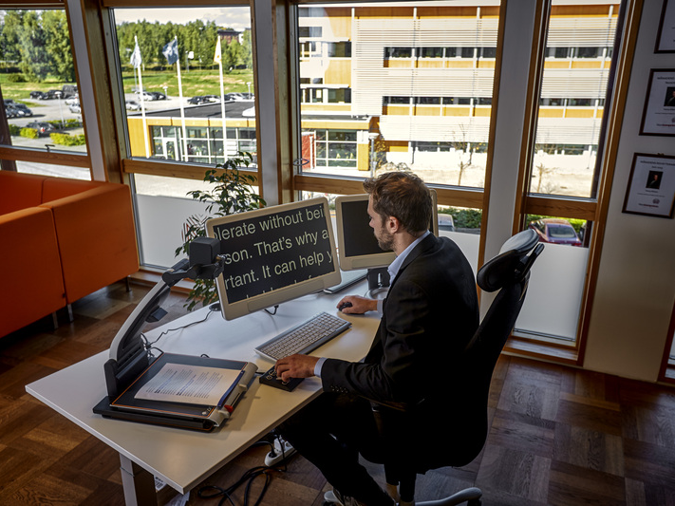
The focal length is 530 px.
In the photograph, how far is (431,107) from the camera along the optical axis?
3430 millimetres

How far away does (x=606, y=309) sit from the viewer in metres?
3.20

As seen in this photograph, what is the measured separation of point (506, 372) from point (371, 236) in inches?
58.9

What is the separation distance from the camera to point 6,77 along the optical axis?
4.94m

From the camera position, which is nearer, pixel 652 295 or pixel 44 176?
pixel 652 295

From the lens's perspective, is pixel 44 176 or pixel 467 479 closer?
pixel 467 479

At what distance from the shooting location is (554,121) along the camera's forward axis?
10.4 ft

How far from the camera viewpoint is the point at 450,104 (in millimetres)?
3373

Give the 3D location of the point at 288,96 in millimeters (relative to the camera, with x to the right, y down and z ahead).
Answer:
(-347, -1104, 3732)

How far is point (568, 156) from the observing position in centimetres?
319

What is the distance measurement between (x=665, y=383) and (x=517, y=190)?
4.85 ft

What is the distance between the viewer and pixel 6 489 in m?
2.45

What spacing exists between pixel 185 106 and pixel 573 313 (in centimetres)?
325

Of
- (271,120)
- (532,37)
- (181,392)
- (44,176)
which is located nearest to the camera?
(181,392)

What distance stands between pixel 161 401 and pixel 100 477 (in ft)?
4.04

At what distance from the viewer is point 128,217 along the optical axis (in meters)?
4.37

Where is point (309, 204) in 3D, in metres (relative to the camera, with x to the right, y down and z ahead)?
(-0.12, -0.21, 2.28)

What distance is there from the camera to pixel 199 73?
4.07 m

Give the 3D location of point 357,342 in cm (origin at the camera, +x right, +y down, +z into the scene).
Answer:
(8, 35, 208)

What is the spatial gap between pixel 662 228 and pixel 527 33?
1.33 metres

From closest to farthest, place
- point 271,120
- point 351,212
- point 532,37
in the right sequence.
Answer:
point 351,212 → point 532,37 → point 271,120

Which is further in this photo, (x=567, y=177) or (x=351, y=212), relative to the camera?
(x=567, y=177)

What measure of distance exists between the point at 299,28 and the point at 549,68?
5.50ft
